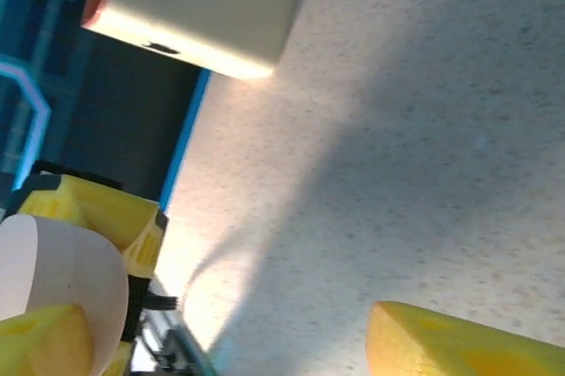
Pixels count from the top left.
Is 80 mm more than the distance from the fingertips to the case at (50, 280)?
yes
